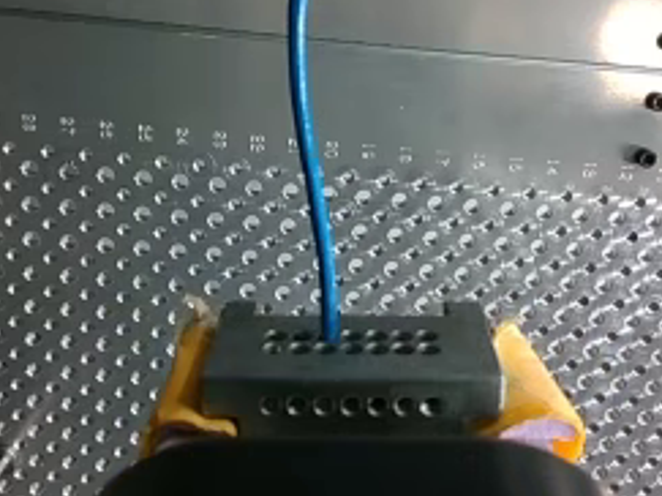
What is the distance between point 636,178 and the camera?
442 mm

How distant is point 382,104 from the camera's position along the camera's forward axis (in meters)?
0.43

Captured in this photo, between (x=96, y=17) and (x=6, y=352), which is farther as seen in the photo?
(x=6, y=352)

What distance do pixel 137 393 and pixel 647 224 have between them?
1.003 ft

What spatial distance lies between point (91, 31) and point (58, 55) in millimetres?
22

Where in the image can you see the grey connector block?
[350,347]

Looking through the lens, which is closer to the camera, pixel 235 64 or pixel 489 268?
pixel 235 64

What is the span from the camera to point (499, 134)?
43.5 centimetres

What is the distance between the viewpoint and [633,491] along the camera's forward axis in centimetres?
50.5

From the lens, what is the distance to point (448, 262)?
18.04 inches

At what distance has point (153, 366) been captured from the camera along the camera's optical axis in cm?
47.9

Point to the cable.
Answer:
[303,96]

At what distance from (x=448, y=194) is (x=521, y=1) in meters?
0.11

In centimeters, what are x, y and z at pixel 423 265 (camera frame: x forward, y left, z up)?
(46.0, -5.2, -1.0)

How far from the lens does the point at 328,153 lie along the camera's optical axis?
17.25 inches

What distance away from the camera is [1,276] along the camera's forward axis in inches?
18.13

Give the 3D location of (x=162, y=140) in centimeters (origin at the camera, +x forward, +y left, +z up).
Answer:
(43.6, 9.0, 5.7)
